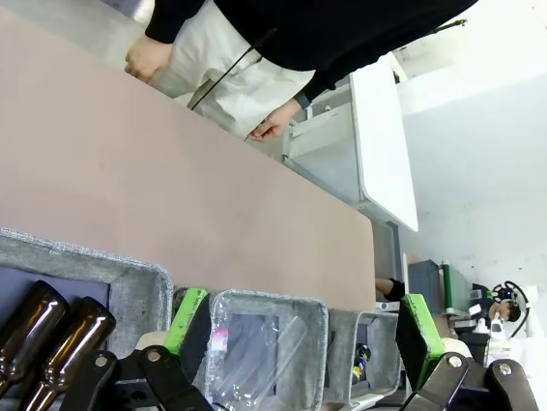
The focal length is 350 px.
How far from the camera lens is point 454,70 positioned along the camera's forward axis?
1863 mm

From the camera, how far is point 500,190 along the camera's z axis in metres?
2.80

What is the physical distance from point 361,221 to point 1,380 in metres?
1.02

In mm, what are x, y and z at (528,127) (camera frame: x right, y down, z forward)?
(1734, -547, 1909)

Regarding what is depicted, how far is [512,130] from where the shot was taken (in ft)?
6.46

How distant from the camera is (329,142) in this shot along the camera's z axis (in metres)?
2.33

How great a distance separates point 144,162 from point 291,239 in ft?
1.24

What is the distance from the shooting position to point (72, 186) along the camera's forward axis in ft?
1.40

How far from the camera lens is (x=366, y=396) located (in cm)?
80.7

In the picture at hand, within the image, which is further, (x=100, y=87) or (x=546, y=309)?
(x=546, y=309)

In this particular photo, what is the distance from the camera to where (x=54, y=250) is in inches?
11.63

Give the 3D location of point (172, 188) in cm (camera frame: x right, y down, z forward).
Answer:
(-16.7, -2.9, 56.2)

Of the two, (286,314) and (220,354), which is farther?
(286,314)

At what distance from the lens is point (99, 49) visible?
1432 mm

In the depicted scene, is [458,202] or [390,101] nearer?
[390,101]

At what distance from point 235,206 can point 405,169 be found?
1267mm

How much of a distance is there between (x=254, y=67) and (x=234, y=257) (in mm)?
398

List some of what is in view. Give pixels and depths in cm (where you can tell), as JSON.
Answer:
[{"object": "CAN basket", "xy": [384, 326], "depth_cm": 92.5}, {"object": "dark can", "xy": [361, 356]}]
